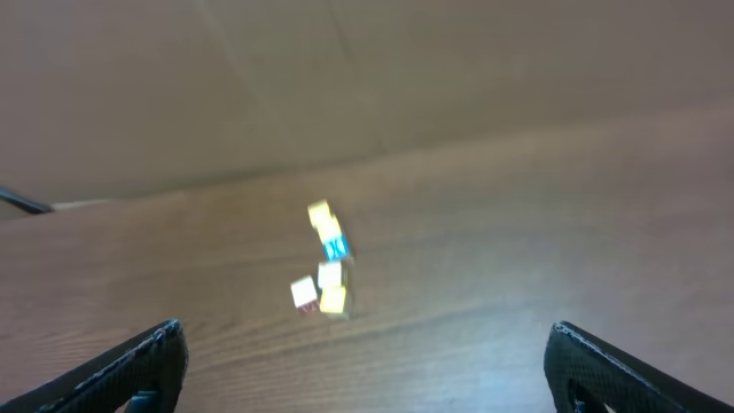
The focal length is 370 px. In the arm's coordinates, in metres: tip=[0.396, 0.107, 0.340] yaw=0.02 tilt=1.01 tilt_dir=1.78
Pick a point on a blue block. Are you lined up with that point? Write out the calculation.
Blue block: pixel (335, 246)
Going straight down, the gripper lands at: (459, 411)
Error right in the image ≈ -0.135 m
Error up in the image ≈ 0.193 m
Image right, in the arm's axes = (cos(yaw), sin(yaw)) = (cos(0.02), sin(0.02)) = (1.000, 0.020)
Image up, in the arm's axes = (-sin(yaw), cos(yaw)) = (-0.020, 1.000)
Move = error right * image right + error up * image up = -0.135 * (1.000, 0.020) + 0.193 * (-0.020, 1.000) = (-0.139, 0.190) m
Goal = tip + move = (0.396, 0.107) + (-0.139, 0.190) = (0.257, 0.297) m
Distance to move = sqrt((-0.139)^2 + 0.190^2) = 0.235 m
Lined up (within 0.02 m)? 0.235 >= 0.02, so no
